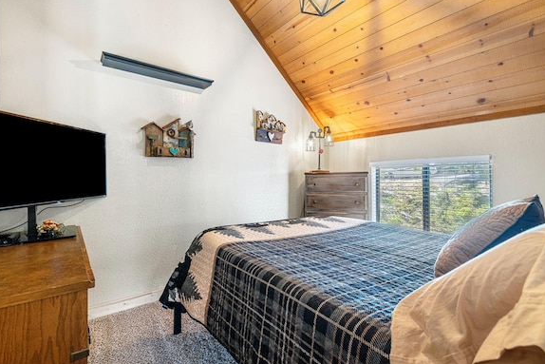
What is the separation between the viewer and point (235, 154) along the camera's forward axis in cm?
289

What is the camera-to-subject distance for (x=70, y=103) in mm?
1961

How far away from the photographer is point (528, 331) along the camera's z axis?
16.1 inches

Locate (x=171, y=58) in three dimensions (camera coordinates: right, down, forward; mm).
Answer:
(-925, -1128, 2461)

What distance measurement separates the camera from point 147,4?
2.33m

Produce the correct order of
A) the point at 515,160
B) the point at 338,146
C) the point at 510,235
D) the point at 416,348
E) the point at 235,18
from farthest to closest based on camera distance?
1. the point at 338,146
2. the point at 235,18
3. the point at 515,160
4. the point at 510,235
5. the point at 416,348

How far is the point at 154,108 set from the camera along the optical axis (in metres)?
2.36

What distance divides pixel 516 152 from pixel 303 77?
2.19 meters

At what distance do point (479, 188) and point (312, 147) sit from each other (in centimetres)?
188

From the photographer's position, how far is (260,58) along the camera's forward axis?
10.3 ft

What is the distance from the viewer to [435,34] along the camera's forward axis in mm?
2142

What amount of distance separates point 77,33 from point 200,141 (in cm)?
121

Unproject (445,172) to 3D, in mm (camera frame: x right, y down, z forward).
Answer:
(1758, -97, 2775)

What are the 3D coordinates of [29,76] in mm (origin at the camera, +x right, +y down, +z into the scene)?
(-1646, -715, 1812)

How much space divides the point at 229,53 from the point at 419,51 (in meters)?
1.80

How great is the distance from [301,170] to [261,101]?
105 centimetres

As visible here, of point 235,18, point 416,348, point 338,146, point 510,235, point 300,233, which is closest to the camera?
point 416,348

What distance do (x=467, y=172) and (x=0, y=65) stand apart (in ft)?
12.5

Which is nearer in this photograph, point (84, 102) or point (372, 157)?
point (84, 102)

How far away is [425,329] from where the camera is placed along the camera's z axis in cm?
59

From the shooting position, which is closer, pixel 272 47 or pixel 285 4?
pixel 285 4

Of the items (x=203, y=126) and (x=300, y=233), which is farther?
(x=203, y=126)

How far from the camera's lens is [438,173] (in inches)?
111
